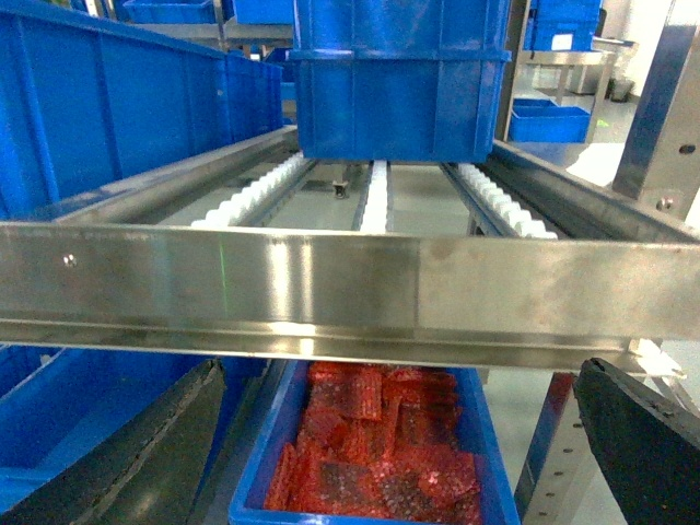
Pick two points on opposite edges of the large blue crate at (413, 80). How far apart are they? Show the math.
Physical span: about 31.9 cm
Edges: (298, 80), (500, 80)
Span in pixels = 500 - 298 = 202 px
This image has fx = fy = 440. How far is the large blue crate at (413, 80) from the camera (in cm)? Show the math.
Depth = focal length * physical span / span in pixels = 440 * 31.9 / 202 = 69.5 cm
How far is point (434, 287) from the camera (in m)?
0.292
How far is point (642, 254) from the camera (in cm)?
27.6
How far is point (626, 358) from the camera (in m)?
0.312
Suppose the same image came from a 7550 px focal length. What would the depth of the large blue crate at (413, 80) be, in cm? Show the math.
Depth = focal length * physical span / span in pixels = 7550 * 31.9 / 202 = 1192.3 cm
